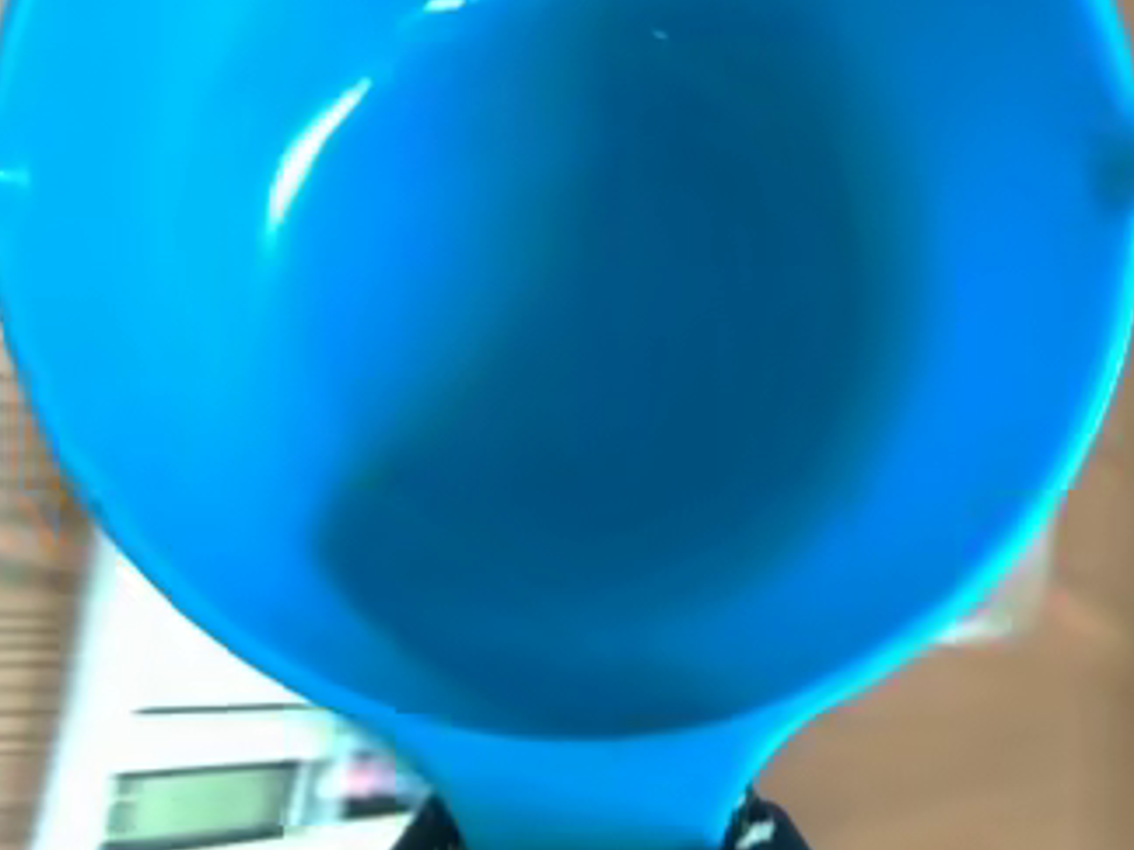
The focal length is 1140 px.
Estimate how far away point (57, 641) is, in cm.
29.6
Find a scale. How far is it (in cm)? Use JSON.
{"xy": [225, 809], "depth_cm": 31.7}
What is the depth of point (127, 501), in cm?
7.9
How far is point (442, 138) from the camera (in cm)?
11.4
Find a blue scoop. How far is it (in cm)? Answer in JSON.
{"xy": [561, 173], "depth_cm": 11.5}
